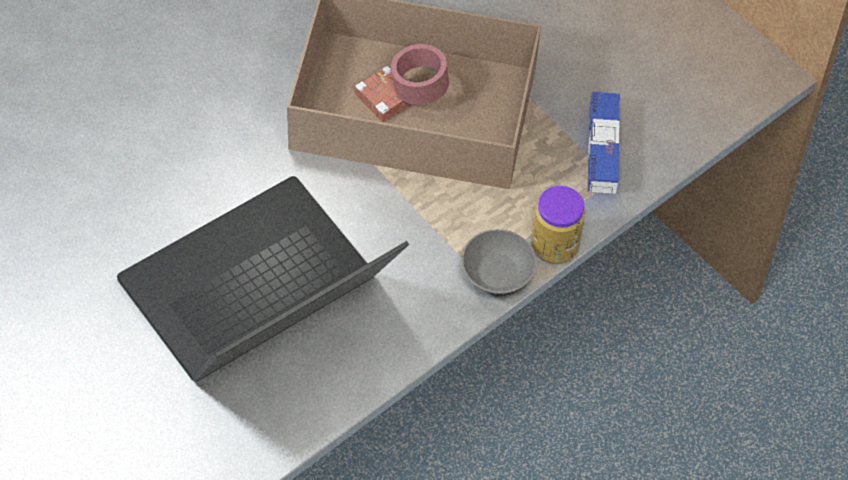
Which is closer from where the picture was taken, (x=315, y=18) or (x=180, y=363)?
(x=180, y=363)

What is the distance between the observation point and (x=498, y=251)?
3536 millimetres

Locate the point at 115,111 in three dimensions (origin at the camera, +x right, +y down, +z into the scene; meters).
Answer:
(-0.525, -0.219, 3.672)

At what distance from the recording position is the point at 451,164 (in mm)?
3583

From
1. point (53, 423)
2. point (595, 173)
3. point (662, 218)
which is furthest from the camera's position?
point (662, 218)

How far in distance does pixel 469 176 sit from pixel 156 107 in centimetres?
55.1

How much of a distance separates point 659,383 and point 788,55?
80.0 centimetres

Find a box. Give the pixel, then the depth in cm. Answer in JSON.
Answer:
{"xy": [380, 94], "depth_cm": 367.1}

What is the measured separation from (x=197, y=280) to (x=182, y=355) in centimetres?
14.0

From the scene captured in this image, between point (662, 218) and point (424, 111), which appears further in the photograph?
point (662, 218)

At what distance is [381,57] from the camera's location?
3.748 m

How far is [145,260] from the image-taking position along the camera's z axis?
3.499 metres

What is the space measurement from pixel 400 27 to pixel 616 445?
3.250 feet

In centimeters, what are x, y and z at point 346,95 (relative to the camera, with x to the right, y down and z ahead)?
(-13.3, -24.8, 370.1)

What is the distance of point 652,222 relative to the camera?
14.691ft

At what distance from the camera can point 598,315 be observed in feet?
14.278

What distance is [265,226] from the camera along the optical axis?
354.2 centimetres

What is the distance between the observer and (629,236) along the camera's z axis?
445.7 centimetres

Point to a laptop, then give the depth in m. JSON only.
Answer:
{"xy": [246, 277], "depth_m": 3.486}
